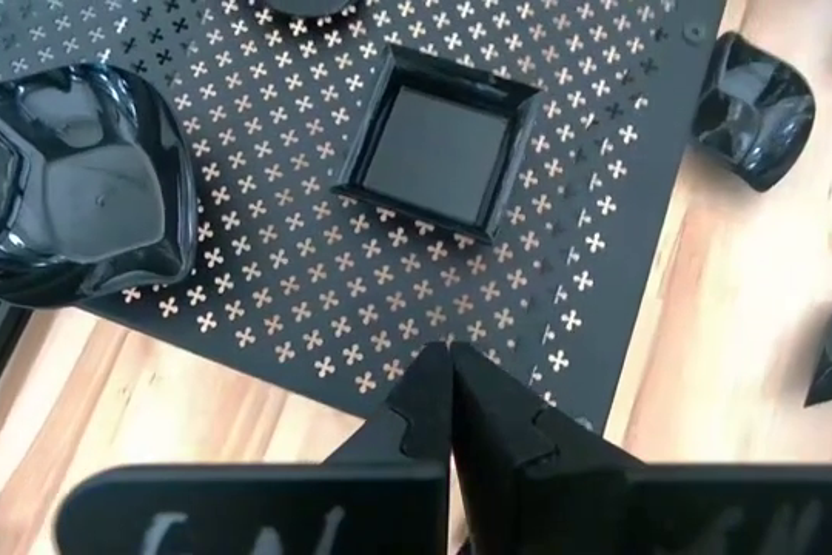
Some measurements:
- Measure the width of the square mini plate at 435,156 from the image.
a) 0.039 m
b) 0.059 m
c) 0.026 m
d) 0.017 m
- b) 0.059 m
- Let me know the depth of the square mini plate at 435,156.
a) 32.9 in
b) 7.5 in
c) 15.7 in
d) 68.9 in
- b) 7.5 in
